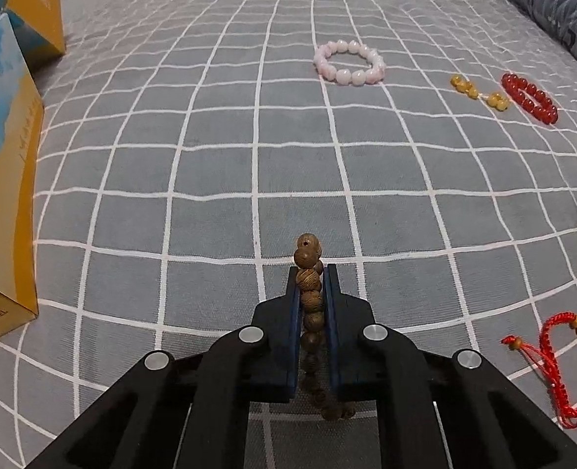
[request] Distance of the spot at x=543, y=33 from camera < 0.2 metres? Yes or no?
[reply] No.
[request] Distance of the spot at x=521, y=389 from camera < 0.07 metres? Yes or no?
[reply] No.
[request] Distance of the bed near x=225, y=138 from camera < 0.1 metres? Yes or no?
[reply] No.
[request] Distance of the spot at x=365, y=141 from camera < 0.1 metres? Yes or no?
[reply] No.
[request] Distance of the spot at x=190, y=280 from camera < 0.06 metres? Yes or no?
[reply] No.
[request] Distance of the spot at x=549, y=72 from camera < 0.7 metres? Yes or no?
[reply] Yes.
